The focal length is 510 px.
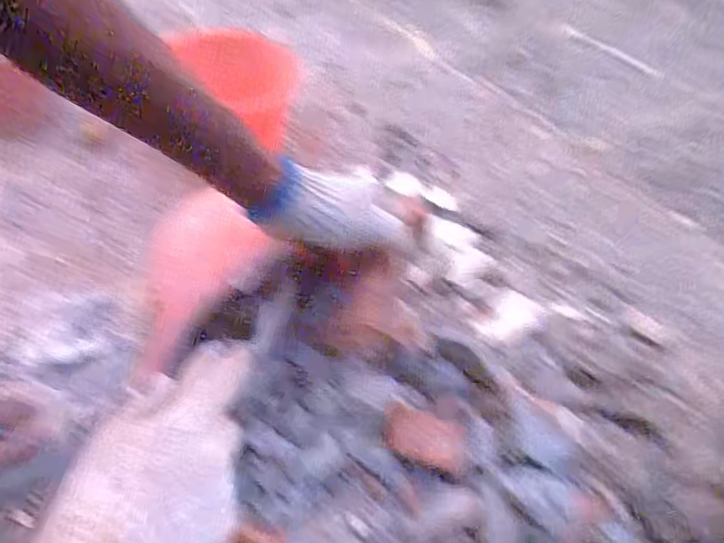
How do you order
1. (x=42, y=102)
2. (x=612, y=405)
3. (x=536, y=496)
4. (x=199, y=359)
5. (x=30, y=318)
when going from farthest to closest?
1. (x=42, y=102)
2. (x=30, y=318)
3. (x=612, y=405)
4. (x=536, y=496)
5. (x=199, y=359)

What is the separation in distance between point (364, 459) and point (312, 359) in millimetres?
110

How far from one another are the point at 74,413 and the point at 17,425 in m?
0.051

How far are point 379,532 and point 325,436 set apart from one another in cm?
9.6

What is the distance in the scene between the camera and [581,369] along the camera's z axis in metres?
0.548

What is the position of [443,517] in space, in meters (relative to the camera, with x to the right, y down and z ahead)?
(0.072, 0.218, 0.453)

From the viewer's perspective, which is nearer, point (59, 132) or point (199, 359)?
point (199, 359)

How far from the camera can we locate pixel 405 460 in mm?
479

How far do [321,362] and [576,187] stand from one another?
0.656 meters

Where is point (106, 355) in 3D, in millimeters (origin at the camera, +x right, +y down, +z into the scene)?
(-290, 96, 582)

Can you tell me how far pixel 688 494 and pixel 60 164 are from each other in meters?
0.872

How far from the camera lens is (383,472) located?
475mm

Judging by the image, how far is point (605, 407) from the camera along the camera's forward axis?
0.521 m

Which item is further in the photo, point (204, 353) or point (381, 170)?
point (381, 170)

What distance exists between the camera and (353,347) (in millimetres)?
536

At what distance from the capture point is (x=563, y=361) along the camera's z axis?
1.830 ft

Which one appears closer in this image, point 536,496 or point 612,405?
point 536,496

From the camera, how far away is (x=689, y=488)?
1.486ft

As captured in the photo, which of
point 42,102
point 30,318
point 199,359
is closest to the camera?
point 199,359

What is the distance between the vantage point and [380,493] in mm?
467

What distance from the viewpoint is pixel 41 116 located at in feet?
2.582

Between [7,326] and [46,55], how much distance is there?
1.401ft

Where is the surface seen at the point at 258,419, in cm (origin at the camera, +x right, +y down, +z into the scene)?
(-9.8, 14.0, 48.4)
